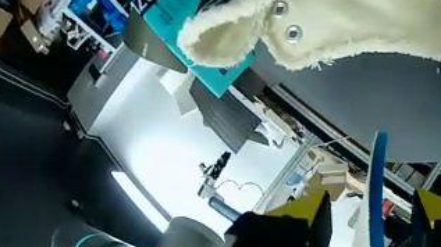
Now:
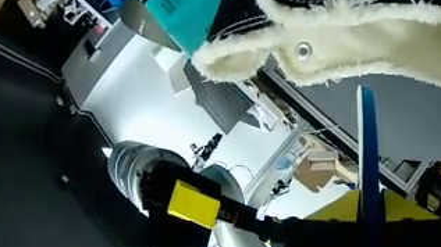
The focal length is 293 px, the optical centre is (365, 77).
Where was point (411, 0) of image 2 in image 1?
out of view
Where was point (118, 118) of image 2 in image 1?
[127, 142]
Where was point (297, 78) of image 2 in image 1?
[288, 62]
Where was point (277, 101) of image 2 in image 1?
[284, 116]
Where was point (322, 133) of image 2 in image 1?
[330, 146]
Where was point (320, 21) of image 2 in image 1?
out of view
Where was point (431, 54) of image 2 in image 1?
[426, 28]
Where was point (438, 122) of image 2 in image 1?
out of view
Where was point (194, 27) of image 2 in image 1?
hidden
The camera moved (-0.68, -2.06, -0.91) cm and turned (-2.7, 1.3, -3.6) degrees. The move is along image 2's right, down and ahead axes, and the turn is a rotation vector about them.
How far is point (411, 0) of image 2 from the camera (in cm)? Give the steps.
Match in image 1: out of view, so can't triangulate
Estimated depth ≈ 11.3 cm
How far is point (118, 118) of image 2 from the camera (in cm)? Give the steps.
Match in image 1: (127, 142)
Lens distortion: too large to triangulate
Estimated depth ≈ 263.3 cm
